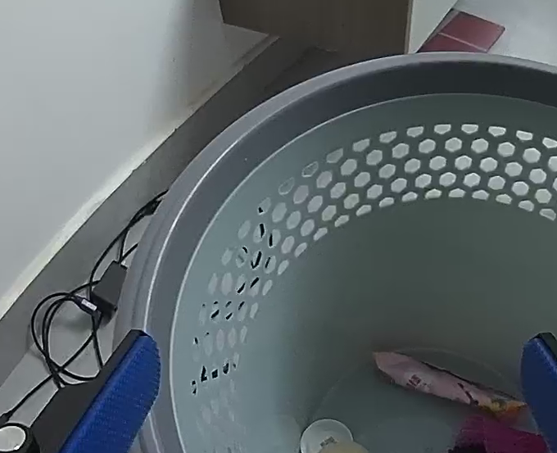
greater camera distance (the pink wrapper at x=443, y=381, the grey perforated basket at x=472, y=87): the pink wrapper
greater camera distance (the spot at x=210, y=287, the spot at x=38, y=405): the spot at x=38, y=405
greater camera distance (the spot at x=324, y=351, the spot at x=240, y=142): the spot at x=324, y=351
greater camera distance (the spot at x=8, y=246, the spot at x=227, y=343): the spot at x=8, y=246
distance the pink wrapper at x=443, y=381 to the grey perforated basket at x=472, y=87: 22.9cm
